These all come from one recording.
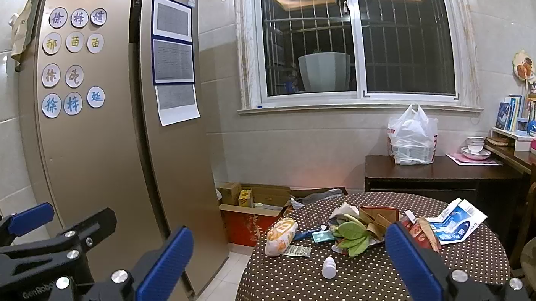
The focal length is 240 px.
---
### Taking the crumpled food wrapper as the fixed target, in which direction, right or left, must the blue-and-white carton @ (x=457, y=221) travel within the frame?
left

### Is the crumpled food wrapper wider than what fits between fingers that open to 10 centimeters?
no

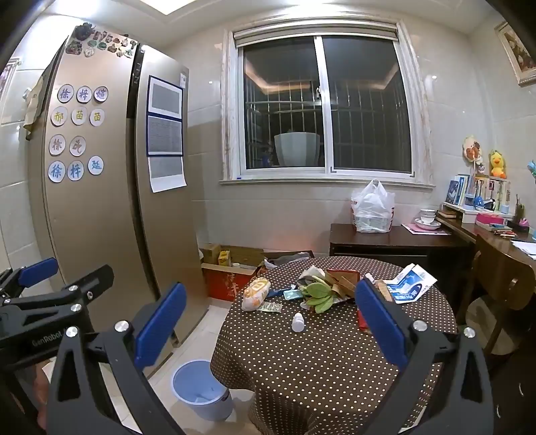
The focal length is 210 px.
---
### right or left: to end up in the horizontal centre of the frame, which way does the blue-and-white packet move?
left

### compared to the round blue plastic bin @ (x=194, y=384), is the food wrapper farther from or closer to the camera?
closer

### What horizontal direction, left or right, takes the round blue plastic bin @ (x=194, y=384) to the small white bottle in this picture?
right

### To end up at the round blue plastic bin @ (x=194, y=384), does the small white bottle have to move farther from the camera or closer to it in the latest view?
farther

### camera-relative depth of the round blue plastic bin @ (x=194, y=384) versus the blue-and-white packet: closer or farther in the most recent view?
farther

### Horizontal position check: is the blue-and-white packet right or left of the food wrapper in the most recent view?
right

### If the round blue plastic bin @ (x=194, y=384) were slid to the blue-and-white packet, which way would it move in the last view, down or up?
up

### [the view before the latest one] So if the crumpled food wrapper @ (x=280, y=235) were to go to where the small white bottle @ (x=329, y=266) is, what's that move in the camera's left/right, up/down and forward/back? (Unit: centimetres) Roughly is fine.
right by 8 centimeters, down by 3 centimeters, back by 8 centimeters

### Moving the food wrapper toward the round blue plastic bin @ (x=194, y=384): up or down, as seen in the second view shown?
down

